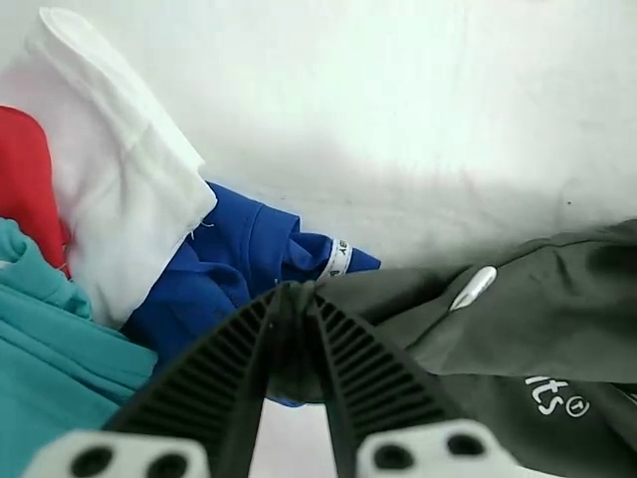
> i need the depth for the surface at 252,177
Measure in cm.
22.6 cm
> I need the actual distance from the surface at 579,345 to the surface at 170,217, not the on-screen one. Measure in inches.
7.4 in
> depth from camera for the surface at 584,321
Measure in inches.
7.7 in
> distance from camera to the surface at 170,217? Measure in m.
0.202 m
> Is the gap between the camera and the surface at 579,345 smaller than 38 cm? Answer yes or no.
yes
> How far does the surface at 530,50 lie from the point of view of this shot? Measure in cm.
20.2 cm
